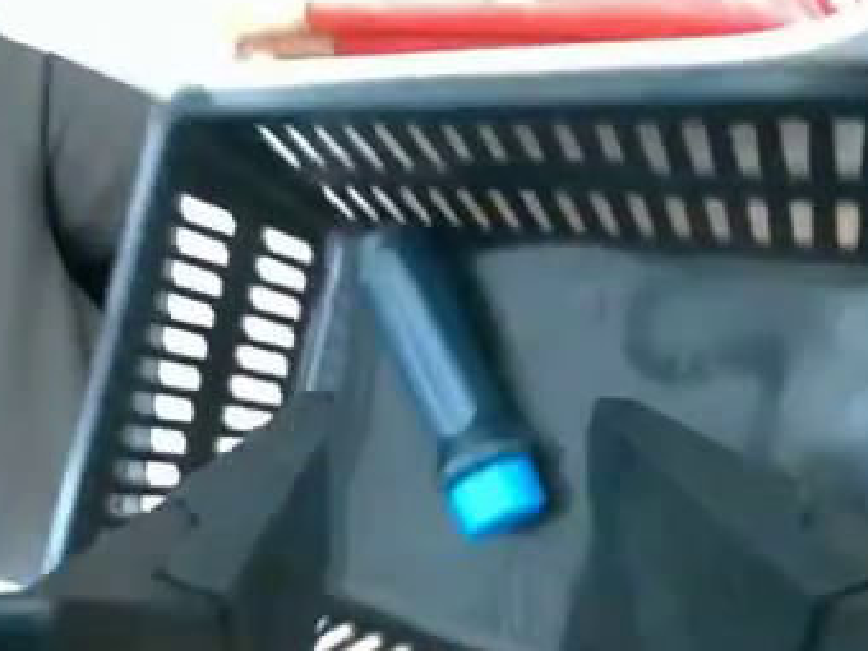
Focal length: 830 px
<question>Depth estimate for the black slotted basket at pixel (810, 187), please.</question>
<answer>Around 12.9 cm</answer>
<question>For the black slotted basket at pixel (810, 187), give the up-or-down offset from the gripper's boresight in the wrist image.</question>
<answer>2.4 cm up</answer>
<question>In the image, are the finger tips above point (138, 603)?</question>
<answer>Yes</answer>
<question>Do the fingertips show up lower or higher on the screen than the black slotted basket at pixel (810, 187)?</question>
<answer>Lower</answer>
